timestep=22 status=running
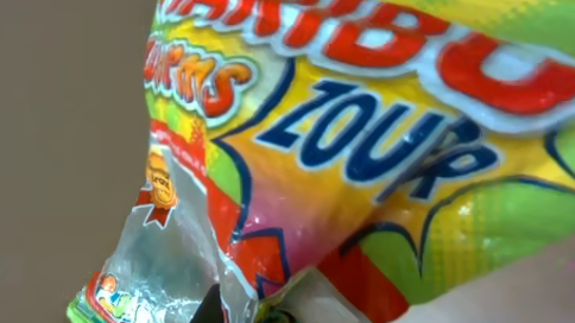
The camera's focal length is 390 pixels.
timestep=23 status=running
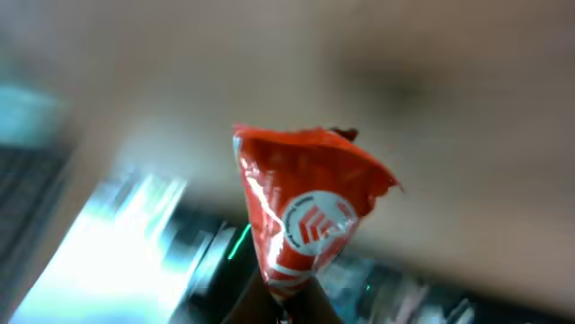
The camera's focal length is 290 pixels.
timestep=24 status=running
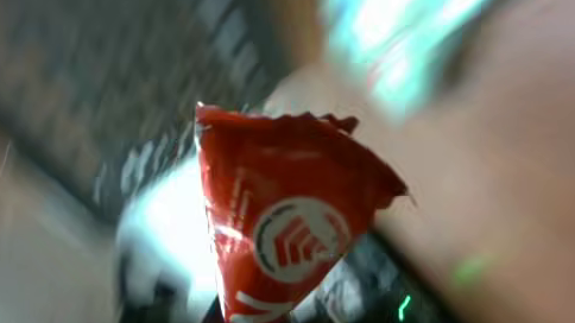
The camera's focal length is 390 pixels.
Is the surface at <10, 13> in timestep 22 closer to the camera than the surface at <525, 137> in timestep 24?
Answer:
No.
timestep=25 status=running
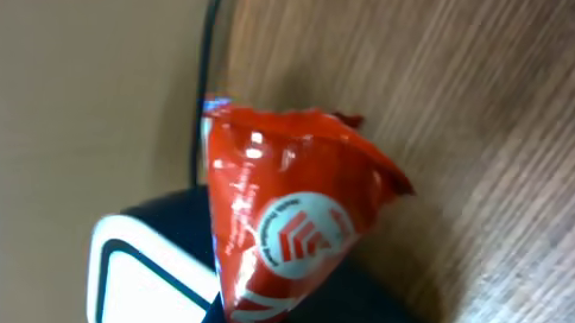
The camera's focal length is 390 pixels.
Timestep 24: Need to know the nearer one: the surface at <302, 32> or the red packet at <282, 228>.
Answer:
The red packet at <282, 228>.
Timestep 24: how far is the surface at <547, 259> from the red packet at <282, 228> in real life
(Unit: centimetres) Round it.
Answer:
19cm.
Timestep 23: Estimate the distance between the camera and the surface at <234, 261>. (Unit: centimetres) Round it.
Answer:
34cm.
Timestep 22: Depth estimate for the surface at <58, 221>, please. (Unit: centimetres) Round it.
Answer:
39cm.
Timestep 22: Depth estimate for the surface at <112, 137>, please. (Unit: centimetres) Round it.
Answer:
34cm.
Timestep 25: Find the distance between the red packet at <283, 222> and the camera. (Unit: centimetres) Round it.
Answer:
6cm.
